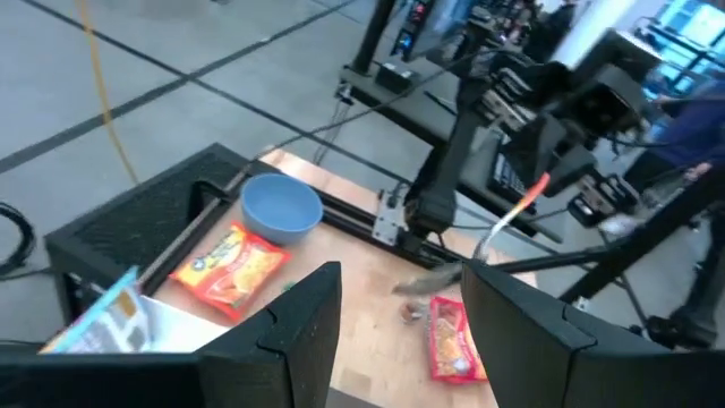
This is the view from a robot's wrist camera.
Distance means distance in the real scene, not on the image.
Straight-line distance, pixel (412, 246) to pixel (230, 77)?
244.4 cm.
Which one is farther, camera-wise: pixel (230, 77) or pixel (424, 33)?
Pixel (230, 77).
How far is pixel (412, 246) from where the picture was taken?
77.4 cm.
